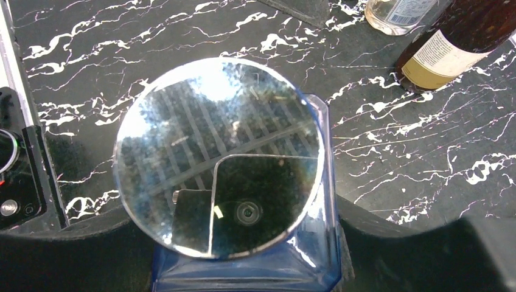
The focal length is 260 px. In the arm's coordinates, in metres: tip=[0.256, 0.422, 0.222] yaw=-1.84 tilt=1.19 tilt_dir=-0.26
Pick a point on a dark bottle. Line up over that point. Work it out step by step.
Dark bottle: at (473, 27)
Going straight down, the gripper lands at: (244, 179)
Gap right in the image ≈ 0.228 m
Gap up in the image ≈ 0.169 m
Image right, in the arm's axes = (cos(yaw), sin(yaw)) = (cos(-1.84), sin(-1.84)) = (-0.266, -0.964)
Image up, in the arm's axes = (-sin(yaw), cos(yaw)) = (0.964, -0.266)
Move = gap right × image right + gap up × image up = 0.228 × (-0.266, -0.964) + 0.169 × (0.964, -0.266) = (0.102, -0.265) m
Goal = tip + move = (0.256, 0.422) + (0.102, -0.265) = (0.358, 0.157) m
Length of the move = √(0.102² + (-0.265)²) = 0.284 m
Lined up before the move (within 0.02 m)? 0.284 ≥ 0.02, so no
